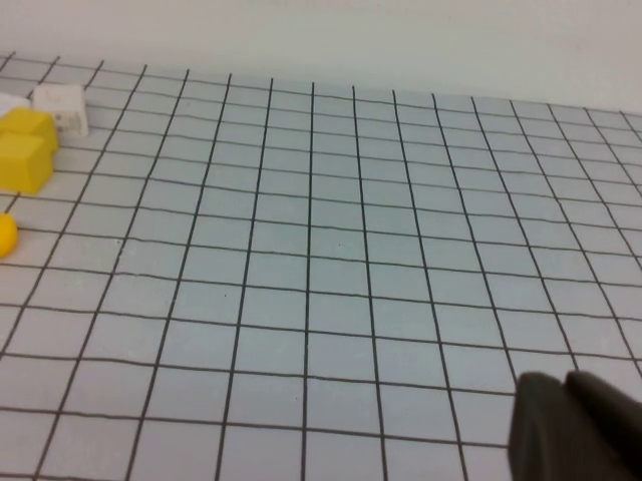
Q1. Depth of the surface at (x=521, y=282) from the viewer in cm? Return JSON.
A1. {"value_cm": 51.2}

Q2. Calculate the distance from the surface at (x=378, y=98) to the surface at (x=98, y=436). (Unit: cm) Return JSON.
A2. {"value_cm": 50.7}

Q3. Between the surface at (x=403, y=455) and the surface at (x=231, y=116), which is nearer the lens? Return JSON.
A3. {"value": "surface at (x=403, y=455)"}

Q4. I'd like to know the distance between the surface at (x=209, y=56) and the surface at (x=231, y=116). (Unit: cm) Return JSON.
A4. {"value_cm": 11.7}

Q5. Depth comparison between the surface at (x=98, y=436) and the surface at (x=378, y=98): which is farther? Return JSON.
A5. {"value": "surface at (x=378, y=98)"}

Q6. Estimate the distance that separates the surface at (x=633, y=413) and the surface at (x=403, y=455). (Unit: cm) Return JSON.
A6. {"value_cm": 29.5}

Q7. The surface at (x=209, y=56) is how far from the camera in cm? Return JSON.
A7. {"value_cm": 71.6}

